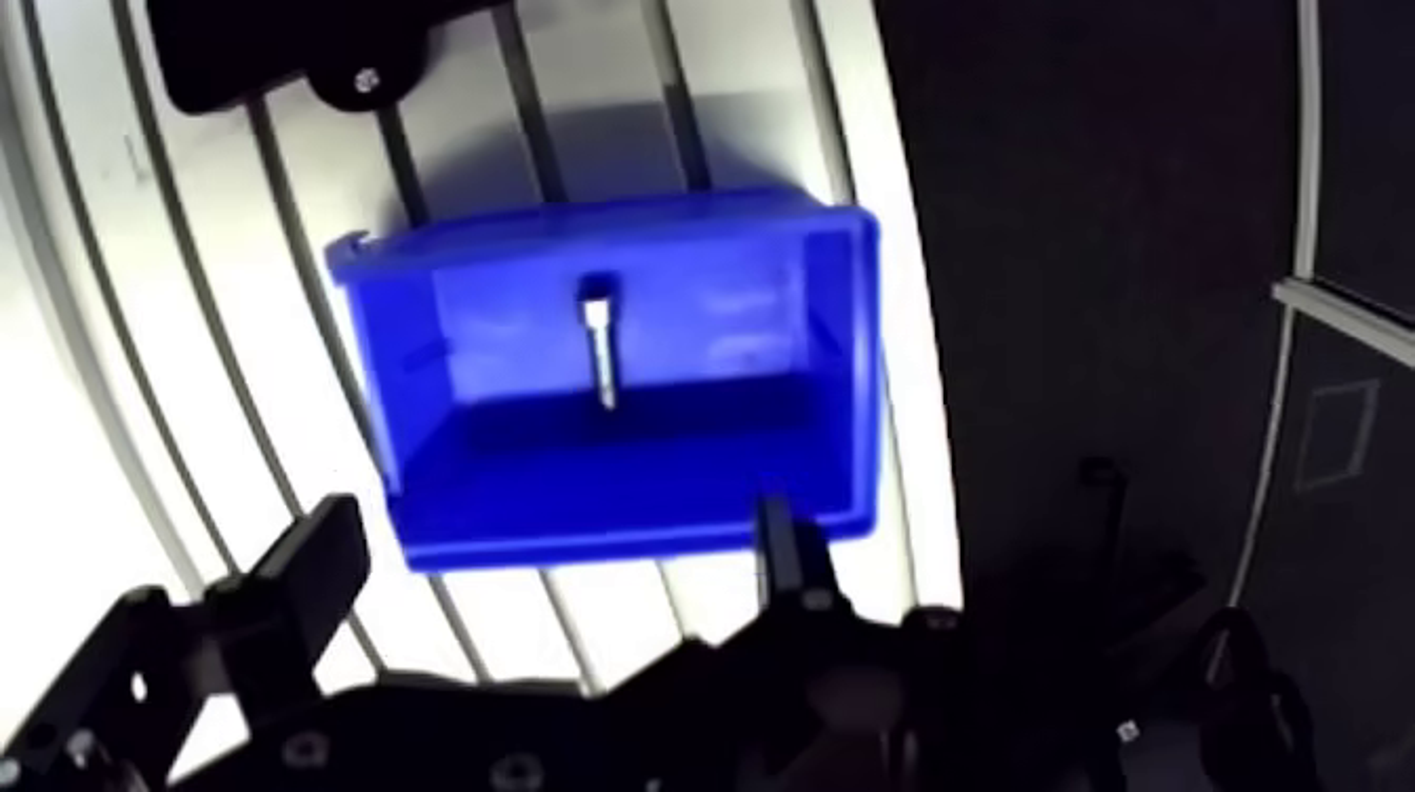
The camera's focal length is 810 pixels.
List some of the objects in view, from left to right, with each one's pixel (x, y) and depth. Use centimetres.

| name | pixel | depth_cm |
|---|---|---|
| silver metal bolt | [81, 746] | 8.2 |
| silver metal bolt | [306, 750] | 8.1 |
| silver metal bolt | [596, 312] | 27.6 |
| blue plastic bin | [611, 380] | 29.2 |
| silver metal bolt | [815, 599] | 12.1 |

